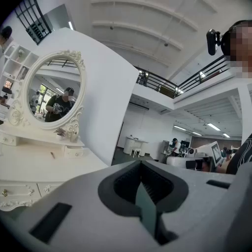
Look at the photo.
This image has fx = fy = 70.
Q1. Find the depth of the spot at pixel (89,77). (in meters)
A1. ~0.926 m

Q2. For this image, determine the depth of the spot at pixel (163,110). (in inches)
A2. ~141.0 in

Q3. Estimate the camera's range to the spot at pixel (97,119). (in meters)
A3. ~0.924 m

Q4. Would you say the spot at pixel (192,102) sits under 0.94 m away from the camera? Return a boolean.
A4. false

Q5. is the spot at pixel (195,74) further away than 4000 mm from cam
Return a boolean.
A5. false

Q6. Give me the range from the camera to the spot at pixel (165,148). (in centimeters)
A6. ~337.6 cm

